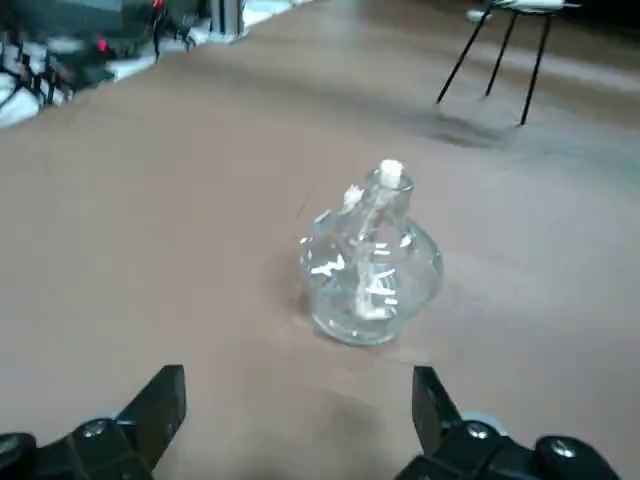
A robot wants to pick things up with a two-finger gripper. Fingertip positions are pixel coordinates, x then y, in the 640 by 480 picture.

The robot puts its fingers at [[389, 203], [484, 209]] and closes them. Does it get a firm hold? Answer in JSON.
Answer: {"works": false, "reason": "finger_hits_object"}

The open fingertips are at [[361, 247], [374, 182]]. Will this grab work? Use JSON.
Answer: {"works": true}

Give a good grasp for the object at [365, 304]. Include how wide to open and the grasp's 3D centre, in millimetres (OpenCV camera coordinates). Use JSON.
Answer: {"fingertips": [[319, 208], [435, 237]], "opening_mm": 61, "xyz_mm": [28, -12, 202]}

